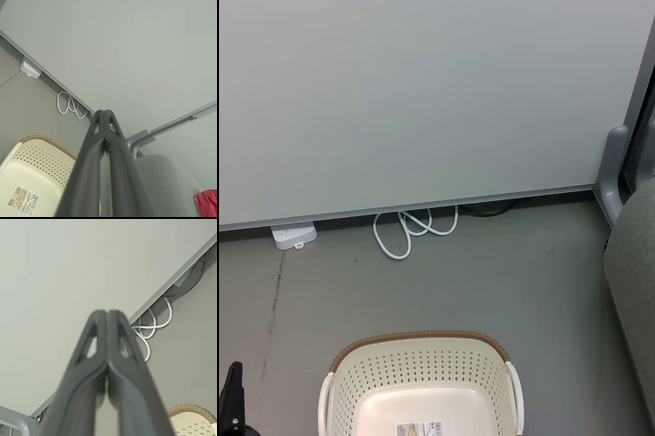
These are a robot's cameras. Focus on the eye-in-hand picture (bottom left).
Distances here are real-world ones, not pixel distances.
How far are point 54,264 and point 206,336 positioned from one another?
394 mm

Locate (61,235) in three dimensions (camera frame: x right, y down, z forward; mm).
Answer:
(-108, -207, 657)

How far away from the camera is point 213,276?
77.5 centimetres

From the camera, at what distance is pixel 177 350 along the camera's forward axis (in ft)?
2.485

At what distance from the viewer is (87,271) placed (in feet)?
2.376

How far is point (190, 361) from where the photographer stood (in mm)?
708

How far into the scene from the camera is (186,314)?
78.8cm

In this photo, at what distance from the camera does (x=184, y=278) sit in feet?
2.786

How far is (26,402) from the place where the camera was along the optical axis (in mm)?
984

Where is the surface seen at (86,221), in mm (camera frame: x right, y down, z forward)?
(-49, -234, 646)

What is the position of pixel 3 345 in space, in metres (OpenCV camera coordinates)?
(-0.288, 0.049, 0.826)

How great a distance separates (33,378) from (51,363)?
8.0cm

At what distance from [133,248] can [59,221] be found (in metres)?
0.184

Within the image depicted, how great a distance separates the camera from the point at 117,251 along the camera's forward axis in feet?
2.306

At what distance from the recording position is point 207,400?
626mm

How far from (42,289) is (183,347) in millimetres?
376
